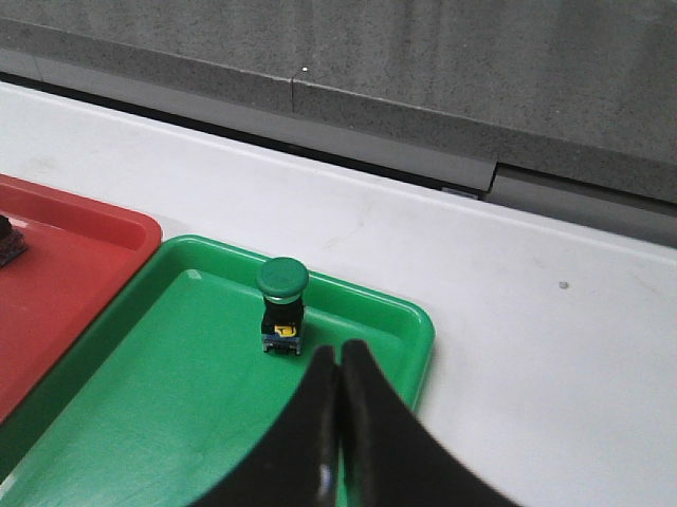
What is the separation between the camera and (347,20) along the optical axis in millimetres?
658

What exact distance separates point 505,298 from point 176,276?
0.974 ft

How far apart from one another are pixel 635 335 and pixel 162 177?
48.9 cm

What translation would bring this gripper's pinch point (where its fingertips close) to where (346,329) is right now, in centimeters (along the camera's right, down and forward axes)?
(0.6, 4.2, 32.3)

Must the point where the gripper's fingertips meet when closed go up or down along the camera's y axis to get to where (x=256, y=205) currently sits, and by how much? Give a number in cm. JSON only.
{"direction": "up", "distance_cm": 7.0}

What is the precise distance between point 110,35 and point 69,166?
159mm

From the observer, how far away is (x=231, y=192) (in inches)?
22.24

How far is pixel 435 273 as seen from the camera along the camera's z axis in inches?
19.24

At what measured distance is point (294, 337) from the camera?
0.399 metres

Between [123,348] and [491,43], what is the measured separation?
0.523m

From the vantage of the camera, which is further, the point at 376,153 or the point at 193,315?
the point at 376,153

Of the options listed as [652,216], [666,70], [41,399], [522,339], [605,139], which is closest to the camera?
[41,399]

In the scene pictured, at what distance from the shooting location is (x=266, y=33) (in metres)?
0.624

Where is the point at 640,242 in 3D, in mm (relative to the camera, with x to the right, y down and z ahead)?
(308, 1, 530)

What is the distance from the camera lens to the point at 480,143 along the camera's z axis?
51.3cm

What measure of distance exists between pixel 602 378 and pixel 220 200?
39.3 centimetres

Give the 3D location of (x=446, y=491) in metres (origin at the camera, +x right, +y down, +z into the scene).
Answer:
(0.013, 0.030, 0.062)

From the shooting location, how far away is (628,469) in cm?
36.4

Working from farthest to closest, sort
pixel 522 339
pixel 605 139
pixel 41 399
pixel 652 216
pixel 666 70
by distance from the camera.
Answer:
pixel 666 70 > pixel 652 216 > pixel 605 139 > pixel 522 339 > pixel 41 399

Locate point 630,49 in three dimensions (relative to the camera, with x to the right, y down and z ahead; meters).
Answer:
(0.355, -0.231, 0.631)

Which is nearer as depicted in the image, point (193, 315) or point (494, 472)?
point (494, 472)

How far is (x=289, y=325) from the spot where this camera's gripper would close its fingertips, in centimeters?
27.7

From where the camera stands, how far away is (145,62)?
0.592 metres

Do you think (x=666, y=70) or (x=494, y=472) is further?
(x=666, y=70)

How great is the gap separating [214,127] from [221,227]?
17.3 cm

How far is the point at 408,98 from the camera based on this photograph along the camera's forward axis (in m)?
0.526

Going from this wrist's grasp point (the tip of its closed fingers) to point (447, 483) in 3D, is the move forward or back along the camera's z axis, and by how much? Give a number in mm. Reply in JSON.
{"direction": "back", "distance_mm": 52}
